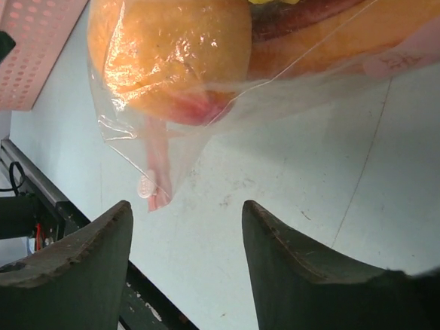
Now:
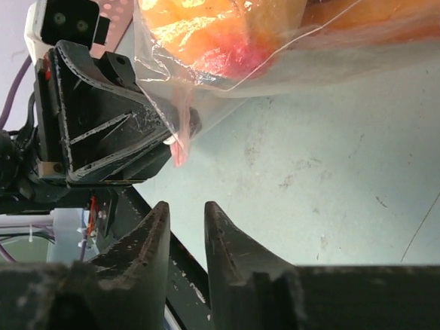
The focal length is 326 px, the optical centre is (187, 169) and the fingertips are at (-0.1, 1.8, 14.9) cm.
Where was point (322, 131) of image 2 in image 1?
[253, 155]
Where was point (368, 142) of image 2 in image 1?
[290, 164]
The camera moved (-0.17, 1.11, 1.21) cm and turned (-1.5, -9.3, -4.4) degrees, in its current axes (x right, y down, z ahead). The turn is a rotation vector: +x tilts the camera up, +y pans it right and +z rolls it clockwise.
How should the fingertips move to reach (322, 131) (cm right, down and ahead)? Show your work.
Same point in image 1: (253, 155)
Lens distortion: small
With the camera's turn undone = (253, 155) rotated by (1.5, 9.3, 4.4) degrees = (312, 153)
Parallax in y = 153 - 131 = 22 px
Pixels from centre = 153 - 169 = -16 px
Depth = (focal length * move down - pixels from centre * move ahead) / parallax = (326 * 1.11 - (-16) * 1.21) / 22 = (361.86 - (-19.36)) / 22 = 381.22 / 22 = 17.3 cm
Right of the camera = (x - centre x) * depth / focal length = (322 - 187) * 17.3 / 326 = 7.2 cm
Down from the camera = (y - centre y) * depth / focal length = (131 - 169) * 17.3 / 326 = -2.0 cm
From the fingertips = (right, down, depth) - fingertips = (7.2, -2.0, 17.3) - (-0.1, 1.8, 14.9) = (7.3, -3.8, 2.4) cm
Between the fingers? no
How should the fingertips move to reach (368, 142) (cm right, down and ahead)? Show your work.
Same point in image 1: (290, 164)
Lens distortion: small
With the camera's turn undone = (290, 164) rotated by (1.5, 9.3, 4.4) degrees = (352, 165)
Parallax in y = 165 - 142 = 23 px
Pixels from centre = 165 - 169 = -4 px
Depth = (focal length * move down - pixels from centre * move ahead) / parallax = (326 * 1.11 - (-4) * 1.21) / 23 = (361.86 - (-4.84)) / 23 = 366.7 / 23 = 15.9 cm
Right of the camera = (x - centre x) * depth / focal length = (368 - 187) * 15.9 / 326 = 8.8 cm
Down from the camera = (y - centre y) * depth / focal length = (142 - 169) * 15.9 / 326 = -1.3 cm
From the fingertips = (right, down, depth) - fingertips = (8.8, -1.3, 15.9) - (-0.1, 1.8, 14.9) = (8.9, -3.1, 1.0) cm
Between the fingers? no
